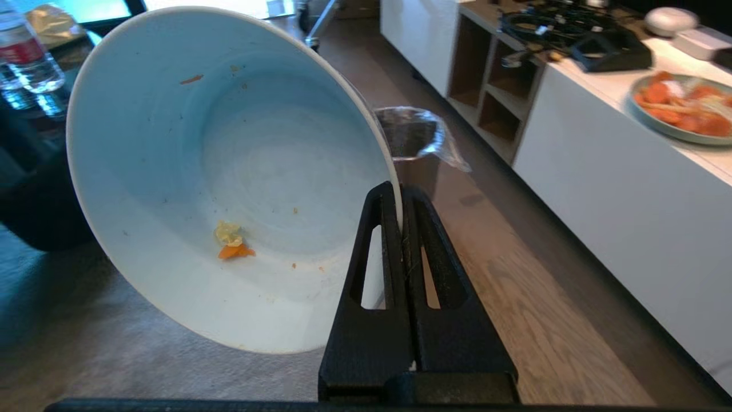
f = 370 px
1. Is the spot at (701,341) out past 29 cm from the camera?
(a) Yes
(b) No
(a)
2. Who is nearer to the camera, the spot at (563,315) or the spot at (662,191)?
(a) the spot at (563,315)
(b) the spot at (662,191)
(b)
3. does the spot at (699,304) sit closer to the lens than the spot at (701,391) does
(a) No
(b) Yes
(b)
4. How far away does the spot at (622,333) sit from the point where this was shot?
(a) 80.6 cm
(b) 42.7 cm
(a)
